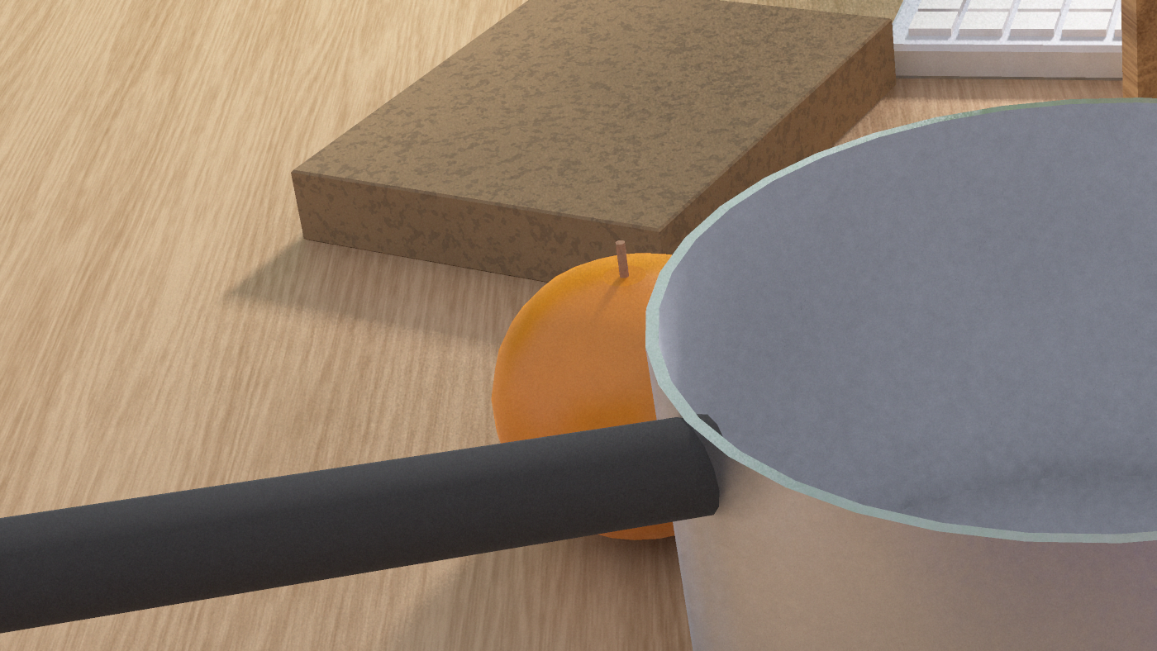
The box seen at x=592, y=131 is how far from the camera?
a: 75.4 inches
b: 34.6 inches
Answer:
b
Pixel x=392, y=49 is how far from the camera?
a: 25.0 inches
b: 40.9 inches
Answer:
b
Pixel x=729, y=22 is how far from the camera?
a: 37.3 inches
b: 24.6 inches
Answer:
a
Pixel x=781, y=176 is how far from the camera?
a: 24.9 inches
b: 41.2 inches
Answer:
a
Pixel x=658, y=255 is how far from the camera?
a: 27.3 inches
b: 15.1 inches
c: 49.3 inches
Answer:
a
